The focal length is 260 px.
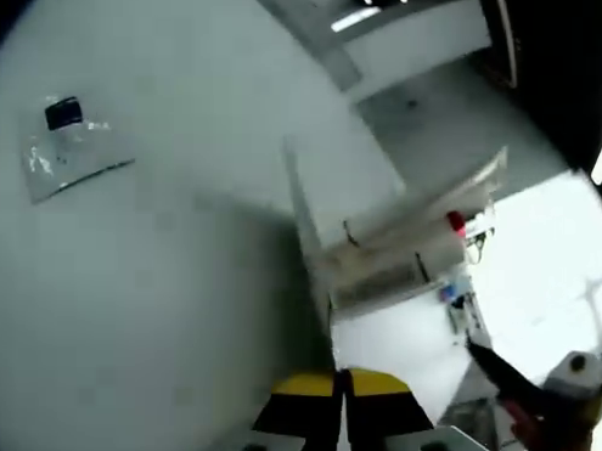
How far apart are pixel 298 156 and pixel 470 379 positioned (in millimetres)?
2184

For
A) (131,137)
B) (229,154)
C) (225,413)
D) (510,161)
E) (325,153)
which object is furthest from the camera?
(510,161)

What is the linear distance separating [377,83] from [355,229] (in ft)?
9.197

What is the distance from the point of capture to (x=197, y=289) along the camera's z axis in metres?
0.117

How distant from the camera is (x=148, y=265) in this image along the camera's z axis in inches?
4.05

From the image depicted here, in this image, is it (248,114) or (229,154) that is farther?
(248,114)

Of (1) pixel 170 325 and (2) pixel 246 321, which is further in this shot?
(2) pixel 246 321

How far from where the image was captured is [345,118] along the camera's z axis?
75.4 centimetres

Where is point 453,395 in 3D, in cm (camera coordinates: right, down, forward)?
(35.1, 39.6, 43.2)

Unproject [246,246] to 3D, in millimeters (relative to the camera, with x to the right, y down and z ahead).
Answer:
(-35, 12, 161)

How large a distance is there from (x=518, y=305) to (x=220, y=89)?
239.9 centimetres

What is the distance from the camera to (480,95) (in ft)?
7.331

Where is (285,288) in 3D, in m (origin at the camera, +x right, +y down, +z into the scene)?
(-0.011, 0.043, 0.173)

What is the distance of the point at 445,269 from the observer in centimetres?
17.3

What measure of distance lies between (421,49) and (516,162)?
1.498 meters

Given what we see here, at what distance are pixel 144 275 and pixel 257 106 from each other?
233mm

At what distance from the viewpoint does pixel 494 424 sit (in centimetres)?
114.5

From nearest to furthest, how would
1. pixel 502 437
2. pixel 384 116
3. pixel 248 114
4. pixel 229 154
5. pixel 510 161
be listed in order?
pixel 229 154
pixel 248 114
pixel 502 437
pixel 510 161
pixel 384 116

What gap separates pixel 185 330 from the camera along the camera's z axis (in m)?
0.102

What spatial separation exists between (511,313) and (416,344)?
201.1 cm

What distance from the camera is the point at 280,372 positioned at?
5.15 inches

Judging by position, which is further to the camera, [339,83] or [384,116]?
[384,116]

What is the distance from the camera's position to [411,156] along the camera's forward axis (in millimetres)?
2565
